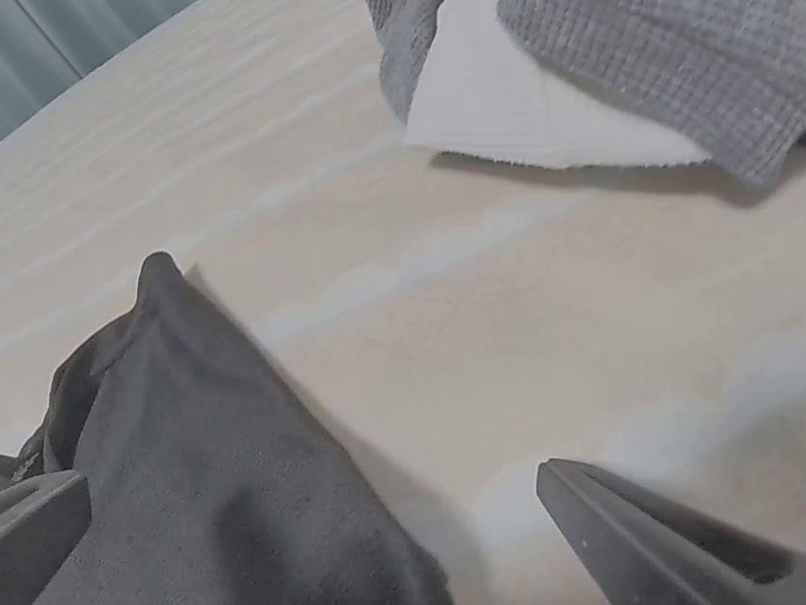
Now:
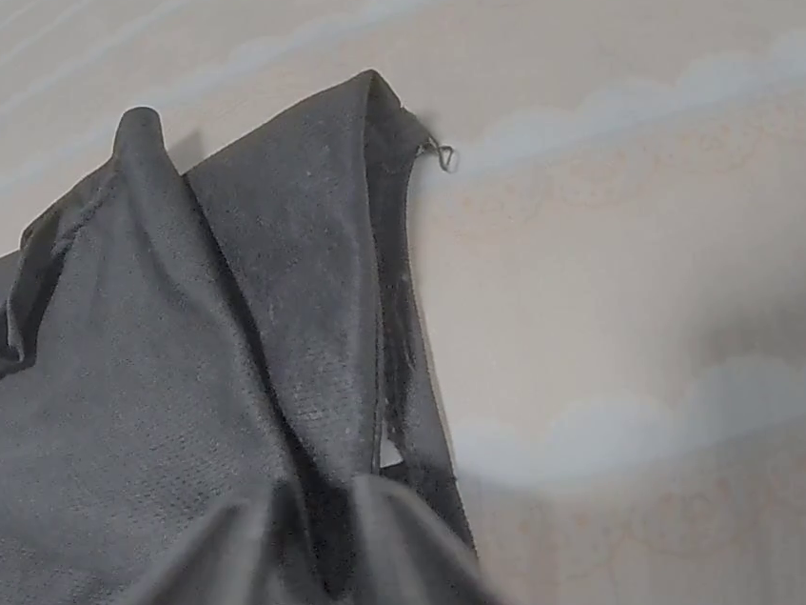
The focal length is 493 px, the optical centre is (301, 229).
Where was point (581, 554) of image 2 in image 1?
out of view
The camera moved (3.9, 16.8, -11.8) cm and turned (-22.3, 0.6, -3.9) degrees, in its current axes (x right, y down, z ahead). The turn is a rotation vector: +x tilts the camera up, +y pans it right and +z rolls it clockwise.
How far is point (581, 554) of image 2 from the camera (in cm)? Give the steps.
Same point in image 1: out of view, so can't triangulate
Depth by eye ≈ 7.7 cm
